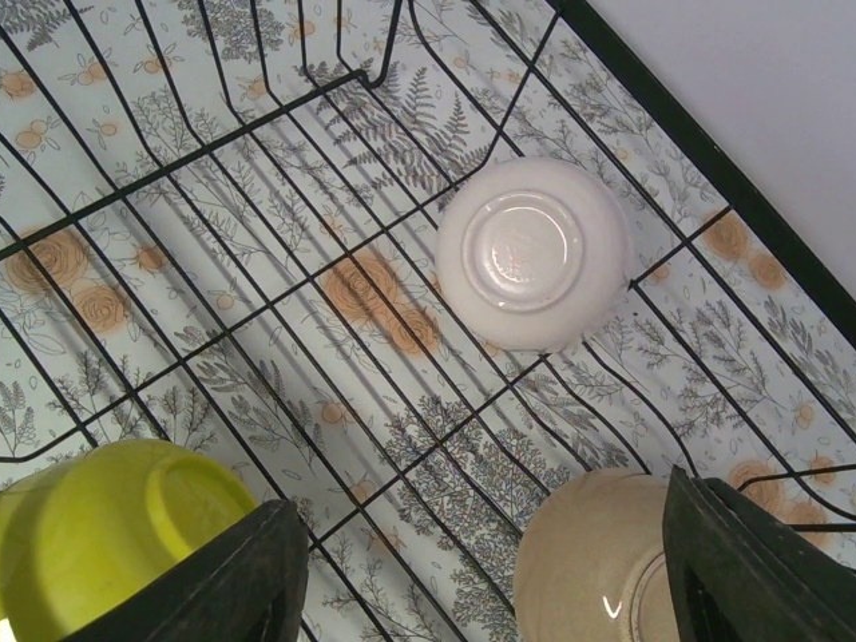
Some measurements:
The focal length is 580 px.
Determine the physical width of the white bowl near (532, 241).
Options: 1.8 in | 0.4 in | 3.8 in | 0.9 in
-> 3.8 in
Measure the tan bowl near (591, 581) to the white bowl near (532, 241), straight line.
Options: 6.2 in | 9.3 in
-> 6.2 in
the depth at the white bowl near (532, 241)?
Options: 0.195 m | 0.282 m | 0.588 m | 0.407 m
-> 0.282 m
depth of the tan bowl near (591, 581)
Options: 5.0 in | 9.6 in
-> 9.6 in
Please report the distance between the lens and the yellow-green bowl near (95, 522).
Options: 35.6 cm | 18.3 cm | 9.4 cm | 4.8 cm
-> 18.3 cm
